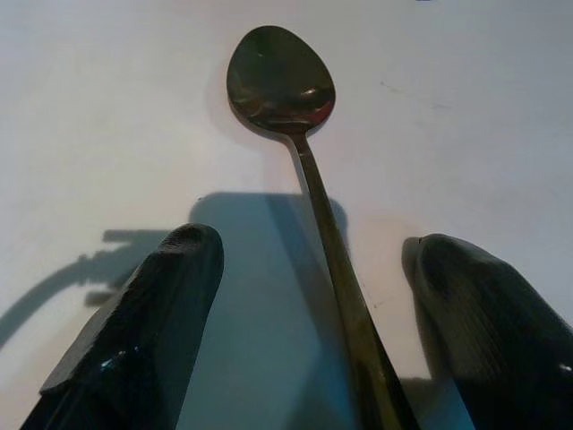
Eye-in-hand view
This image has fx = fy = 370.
1. Checking: how far is the surface at [246, 161] from my camera right now?
a) 5.1 inches
b) 3.3 inches
a
2. farther from camera: the surface at [47, 339] or the surface at [59, 123]?
a) the surface at [47, 339]
b) the surface at [59, 123]
b
3. What's the range from the camera to the spoon near [280, 81]?
a) 5.5 inches
b) 2.5 inches
a
4. Less than 2 inches from the camera: is that where the surface at [324, 203] is?
a) Yes
b) No
b
5. When you look at this picture and think about how far things are from the camera, which would you say is nearer, the surface at [329, 307] or the surface at [167, 180]?
a) the surface at [167, 180]
b) the surface at [329, 307]
b
6. Give the depth of the surface at [462, 299] relative to the camera.
a) 0.7 inches
b) 6.2 inches
c) 3.1 inches
d) 1.5 inches
c
